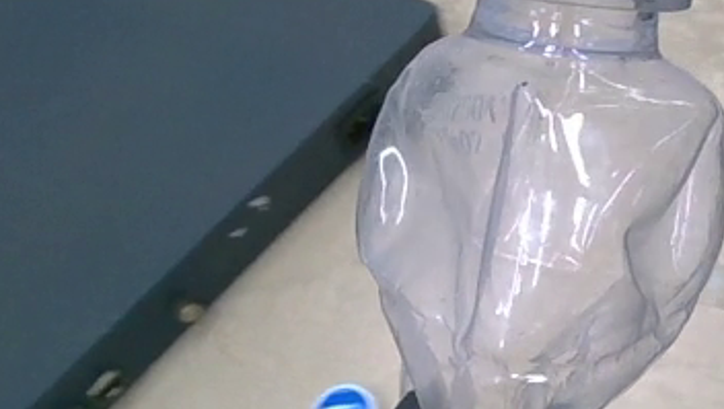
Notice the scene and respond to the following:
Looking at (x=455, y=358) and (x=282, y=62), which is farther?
(x=282, y=62)

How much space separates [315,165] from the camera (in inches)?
18.50

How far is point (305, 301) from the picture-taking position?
45.3cm

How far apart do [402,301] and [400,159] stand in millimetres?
18

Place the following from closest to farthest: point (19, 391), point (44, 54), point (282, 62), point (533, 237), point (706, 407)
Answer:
point (533, 237) → point (706, 407) → point (19, 391) → point (282, 62) → point (44, 54)

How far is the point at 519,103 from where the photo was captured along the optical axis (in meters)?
0.11

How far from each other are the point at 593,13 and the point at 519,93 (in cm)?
1.3

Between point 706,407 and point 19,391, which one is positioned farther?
point 19,391

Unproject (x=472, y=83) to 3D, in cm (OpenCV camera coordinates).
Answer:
(1.4, -1.5, 11.0)

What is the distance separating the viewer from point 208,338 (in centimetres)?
45.4

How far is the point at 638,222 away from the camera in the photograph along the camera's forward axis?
4.29 inches

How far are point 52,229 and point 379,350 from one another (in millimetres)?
166

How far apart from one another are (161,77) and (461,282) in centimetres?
41.7

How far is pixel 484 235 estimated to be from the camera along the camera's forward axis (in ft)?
0.35

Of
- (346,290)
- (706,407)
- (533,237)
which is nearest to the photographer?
(533,237)

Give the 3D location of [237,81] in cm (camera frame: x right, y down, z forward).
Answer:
(-6.2, -6.3, 48.9)

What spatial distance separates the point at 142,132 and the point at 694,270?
0.40 m

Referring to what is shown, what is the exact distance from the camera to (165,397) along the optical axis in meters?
0.44

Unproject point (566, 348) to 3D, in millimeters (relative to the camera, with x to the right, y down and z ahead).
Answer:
(25, 18, 107)

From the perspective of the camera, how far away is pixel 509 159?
108mm

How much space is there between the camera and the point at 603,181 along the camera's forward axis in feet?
0.35

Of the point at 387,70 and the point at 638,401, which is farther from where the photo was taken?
the point at 387,70
